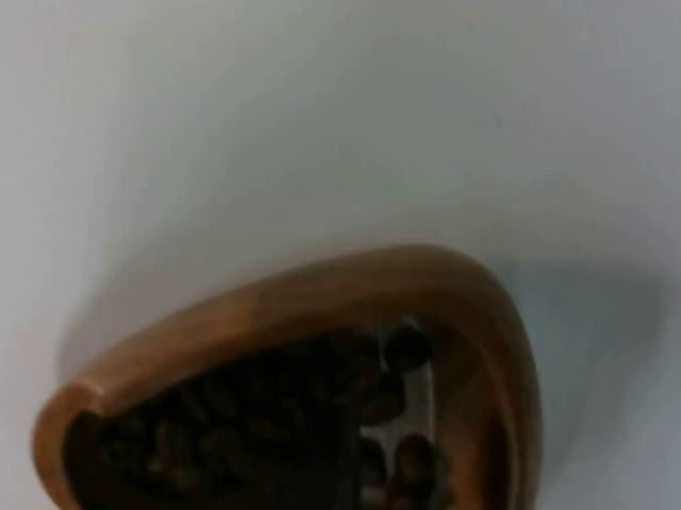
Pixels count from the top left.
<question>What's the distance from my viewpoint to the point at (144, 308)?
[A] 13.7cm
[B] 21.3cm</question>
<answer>A</answer>
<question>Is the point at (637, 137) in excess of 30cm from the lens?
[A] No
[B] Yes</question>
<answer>A</answer>
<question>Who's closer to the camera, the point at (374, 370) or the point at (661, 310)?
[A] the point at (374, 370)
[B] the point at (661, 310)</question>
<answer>A</answer>
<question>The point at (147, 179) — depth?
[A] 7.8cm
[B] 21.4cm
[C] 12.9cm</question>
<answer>C</answer>
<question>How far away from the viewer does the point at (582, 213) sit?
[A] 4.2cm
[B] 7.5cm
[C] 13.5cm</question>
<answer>C</answer>
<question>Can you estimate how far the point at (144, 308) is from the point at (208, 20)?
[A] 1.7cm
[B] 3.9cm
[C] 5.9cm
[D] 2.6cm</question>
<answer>C</answer>
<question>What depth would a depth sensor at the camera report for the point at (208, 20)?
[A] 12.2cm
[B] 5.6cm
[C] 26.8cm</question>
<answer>A</answer>
